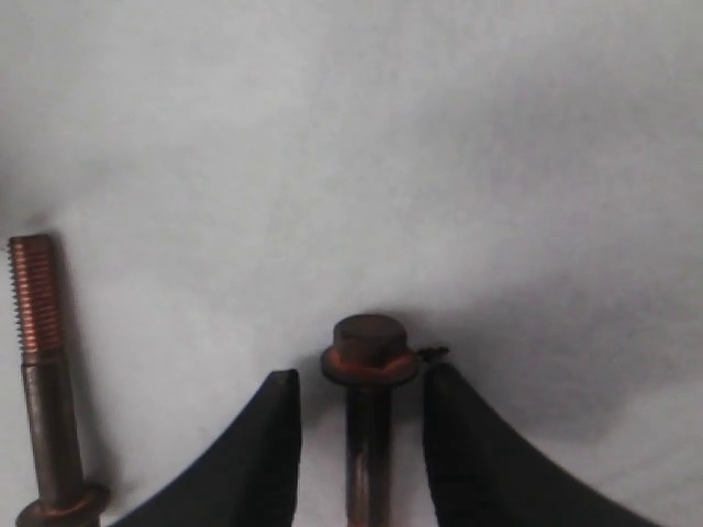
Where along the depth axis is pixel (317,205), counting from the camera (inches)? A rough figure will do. Around 5 inches.
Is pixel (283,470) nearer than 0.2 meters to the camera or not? Yep.
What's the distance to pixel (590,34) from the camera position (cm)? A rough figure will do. Around 11 centimeters.
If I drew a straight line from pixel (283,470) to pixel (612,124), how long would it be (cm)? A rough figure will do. Around 9 centimeters.
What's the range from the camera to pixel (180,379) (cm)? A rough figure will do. Around 13 centimeters.
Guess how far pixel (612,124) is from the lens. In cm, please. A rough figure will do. Around 11 centimeters.
